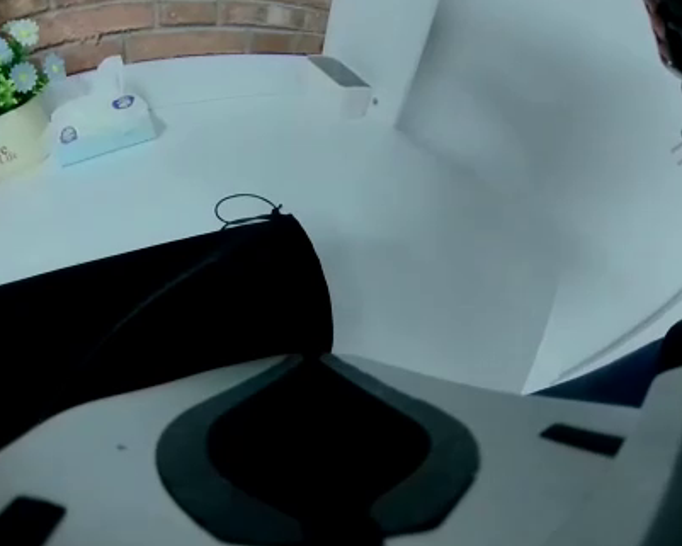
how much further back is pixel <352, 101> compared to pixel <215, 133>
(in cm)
The depth gap between pixel <215, 133> and the farther pixel <352, 101> is 11.5 cm.
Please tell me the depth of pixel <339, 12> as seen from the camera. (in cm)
The estimated depth of pixel <339, 12> from the camera is 37.0 cm.
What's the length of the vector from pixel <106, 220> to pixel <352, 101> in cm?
The vector from pixel <106, 220> to pixel <352, 101> has a length of 43.4 cm.
